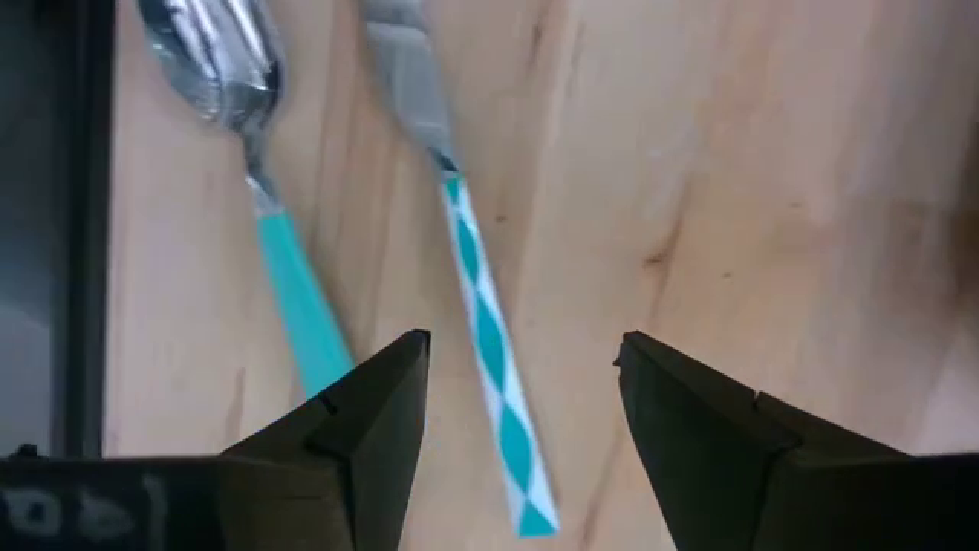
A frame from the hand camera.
Operator: Does dragging the teal-handled spoon seen at (274, 215) leftward take it away from the middle of the image?
Robot: Yes
Operator: Starting from the middle of the photo, should the arm slide left or right to avoid the teal-handled spoon seen at (274, 215)?
Robot: Right
